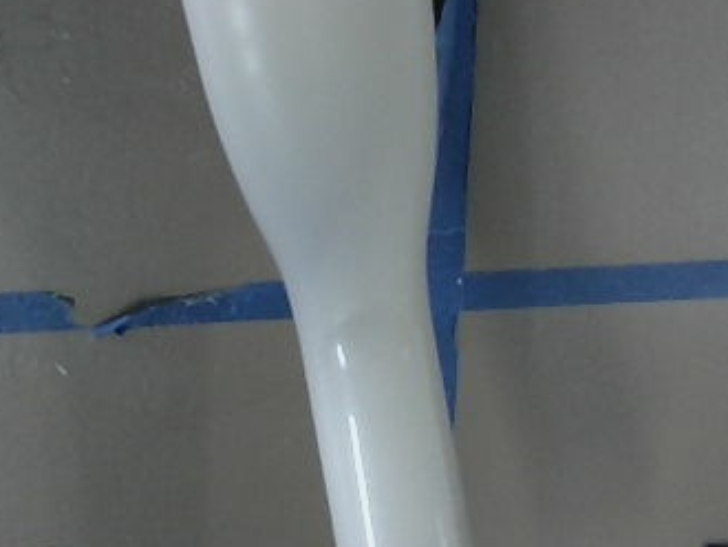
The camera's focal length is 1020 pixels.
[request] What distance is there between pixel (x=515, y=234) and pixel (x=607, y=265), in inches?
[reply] I get 1.0 in.
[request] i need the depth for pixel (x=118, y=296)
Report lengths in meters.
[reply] It's roughly 0.227 m from the lens.
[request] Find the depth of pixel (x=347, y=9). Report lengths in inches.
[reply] 6.0 in from the camera.
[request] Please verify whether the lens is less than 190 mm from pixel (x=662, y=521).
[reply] no
